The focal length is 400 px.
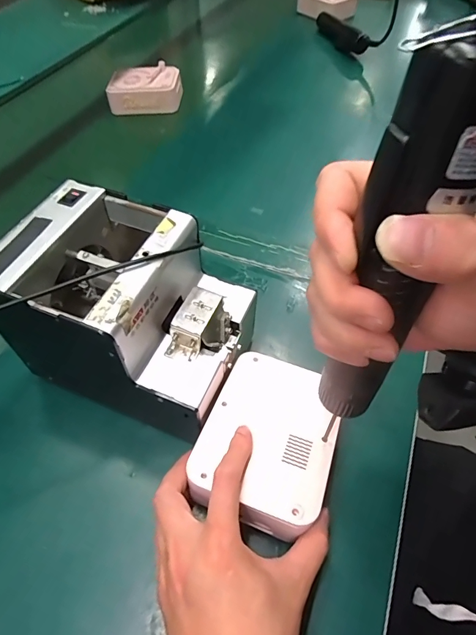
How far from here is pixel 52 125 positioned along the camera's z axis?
2.583 ft

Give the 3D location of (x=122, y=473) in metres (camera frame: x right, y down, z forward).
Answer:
(-0.099, 0.133, 0.341)

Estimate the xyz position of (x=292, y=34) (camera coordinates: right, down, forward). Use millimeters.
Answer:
(132, -689, 969)

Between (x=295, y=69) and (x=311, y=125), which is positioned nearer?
(x=311, y=125)

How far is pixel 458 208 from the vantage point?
5.31 inches

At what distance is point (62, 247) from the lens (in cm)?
31.2

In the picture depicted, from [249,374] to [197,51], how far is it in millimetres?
1086

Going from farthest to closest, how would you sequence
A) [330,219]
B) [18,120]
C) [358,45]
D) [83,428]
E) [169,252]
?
[358,45], [18,120], [83,428], [169,252], [330,219]

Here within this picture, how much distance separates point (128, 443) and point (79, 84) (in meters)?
0.827

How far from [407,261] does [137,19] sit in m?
1.277

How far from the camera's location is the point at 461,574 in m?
0.396

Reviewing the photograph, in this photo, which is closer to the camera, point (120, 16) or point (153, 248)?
point (153, 248)

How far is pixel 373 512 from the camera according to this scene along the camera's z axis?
0.311 metres

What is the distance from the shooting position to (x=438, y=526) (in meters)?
0.421

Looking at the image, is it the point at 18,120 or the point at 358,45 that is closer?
the point at 18,120

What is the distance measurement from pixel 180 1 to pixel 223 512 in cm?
140.1

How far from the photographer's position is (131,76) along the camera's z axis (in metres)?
0.731

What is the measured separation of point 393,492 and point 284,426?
0.344 feet

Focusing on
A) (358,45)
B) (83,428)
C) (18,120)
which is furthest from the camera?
(358,45)

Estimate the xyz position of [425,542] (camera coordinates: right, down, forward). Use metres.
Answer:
(0.197, 0.236, 0.418)

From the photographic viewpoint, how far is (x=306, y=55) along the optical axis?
885 millimetres

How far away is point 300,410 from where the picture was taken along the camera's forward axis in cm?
32.1

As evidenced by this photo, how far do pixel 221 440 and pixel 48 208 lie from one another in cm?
22.7
